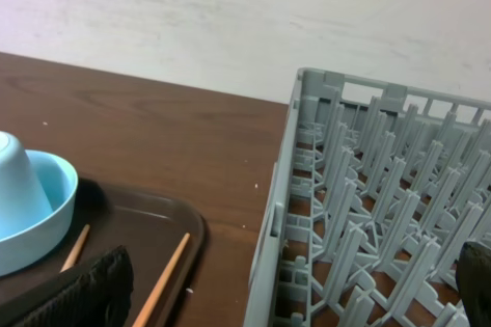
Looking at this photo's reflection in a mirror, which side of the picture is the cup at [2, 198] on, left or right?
right
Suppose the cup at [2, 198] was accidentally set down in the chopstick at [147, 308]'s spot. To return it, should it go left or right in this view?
left
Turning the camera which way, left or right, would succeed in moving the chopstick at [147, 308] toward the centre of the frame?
left
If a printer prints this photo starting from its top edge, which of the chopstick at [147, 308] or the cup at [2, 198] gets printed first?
the cup
